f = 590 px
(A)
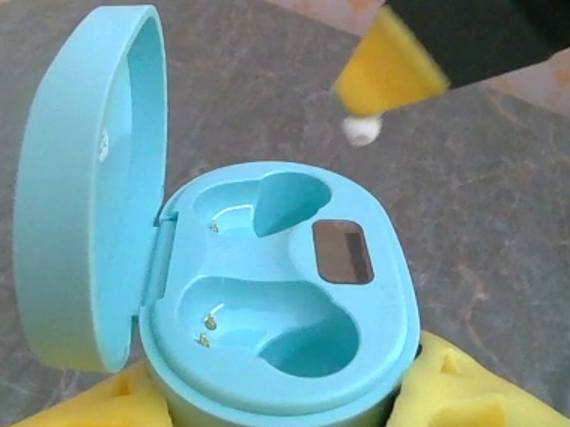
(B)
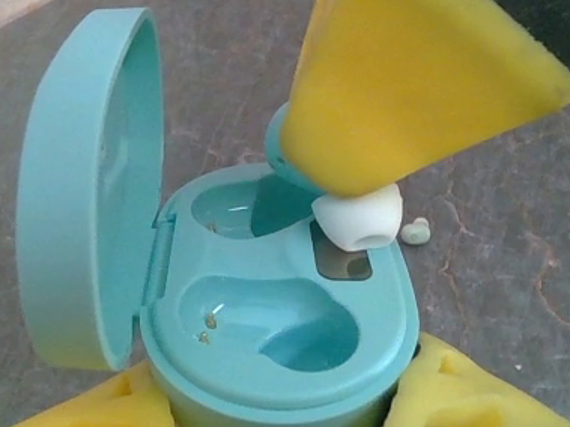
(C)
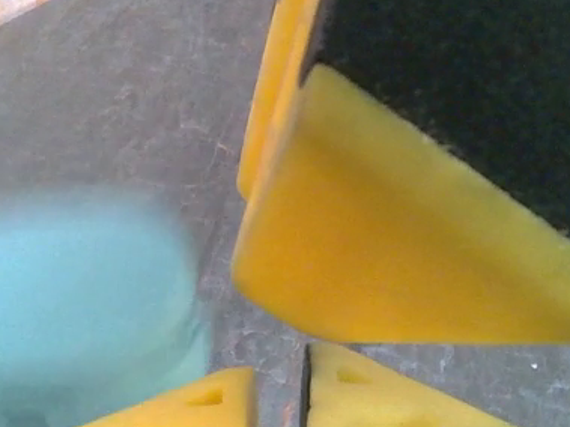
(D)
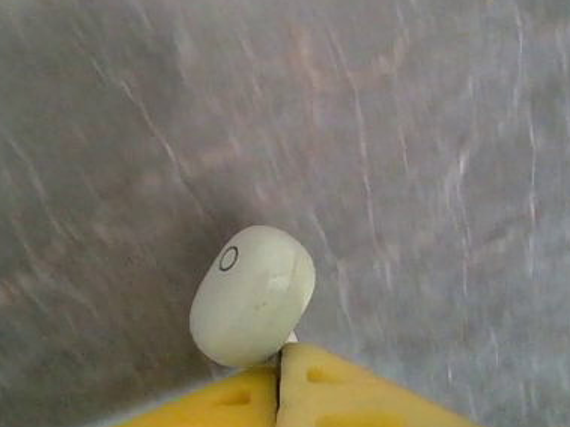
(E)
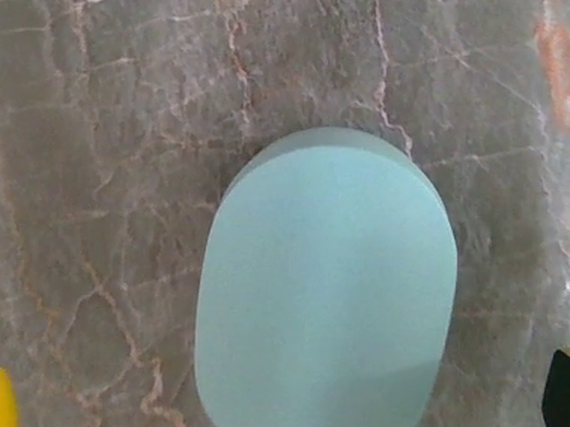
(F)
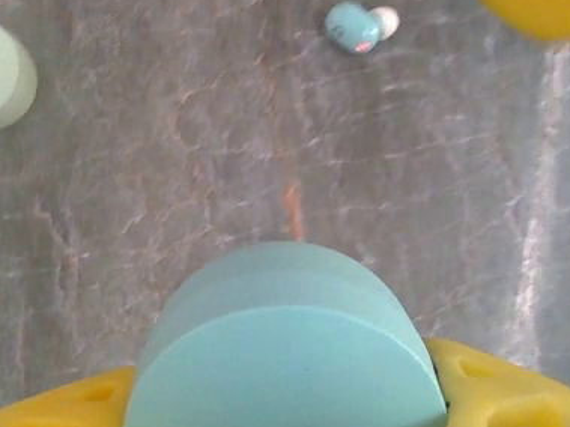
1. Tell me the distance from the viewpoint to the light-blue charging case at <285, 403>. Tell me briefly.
Around 67 millimetres.
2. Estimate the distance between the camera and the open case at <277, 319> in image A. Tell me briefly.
Roughly 89 millimetres.
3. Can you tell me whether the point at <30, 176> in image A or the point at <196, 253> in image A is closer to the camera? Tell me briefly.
I'd say the point at <30, 176> in image A.
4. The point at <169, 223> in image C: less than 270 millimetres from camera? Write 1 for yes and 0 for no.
0
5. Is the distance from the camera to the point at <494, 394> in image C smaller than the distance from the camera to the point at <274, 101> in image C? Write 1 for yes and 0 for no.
0
